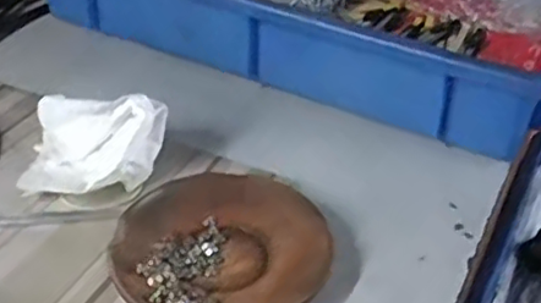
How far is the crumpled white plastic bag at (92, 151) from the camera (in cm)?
45.4
